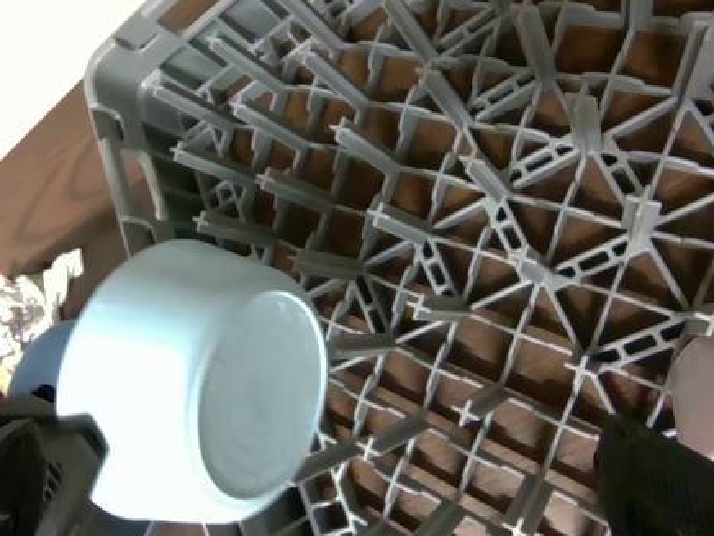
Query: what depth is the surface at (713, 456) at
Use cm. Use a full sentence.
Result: The range from the camera to the surface at (713, 456) is 18.8 cm.
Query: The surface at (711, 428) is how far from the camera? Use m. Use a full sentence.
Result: The surface at (711, 428) has a depth from the camera of 0.199 m.
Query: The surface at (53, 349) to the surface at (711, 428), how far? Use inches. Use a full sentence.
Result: The distance from the surface at (53, 349) to the surface at (711, 428) is 18.5 in.
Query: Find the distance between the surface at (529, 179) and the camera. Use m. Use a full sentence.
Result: The surface at (529, 179) appears at a camera distance of 0.318 m.
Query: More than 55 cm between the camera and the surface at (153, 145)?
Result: No
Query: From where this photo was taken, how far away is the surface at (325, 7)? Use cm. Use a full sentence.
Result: The distance from the camera to the surface at (325, 7) is 38.3 cm.
